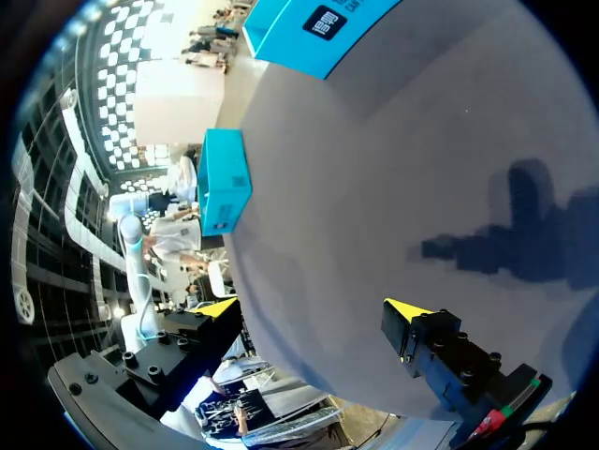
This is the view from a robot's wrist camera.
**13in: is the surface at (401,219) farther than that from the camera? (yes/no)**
no

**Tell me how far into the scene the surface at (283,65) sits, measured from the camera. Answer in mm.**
237mm

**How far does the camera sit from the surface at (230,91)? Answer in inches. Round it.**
141in

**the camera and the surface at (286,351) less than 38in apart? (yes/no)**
yes

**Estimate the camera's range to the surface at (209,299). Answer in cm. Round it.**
255cm

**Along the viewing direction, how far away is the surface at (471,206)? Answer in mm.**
154mm

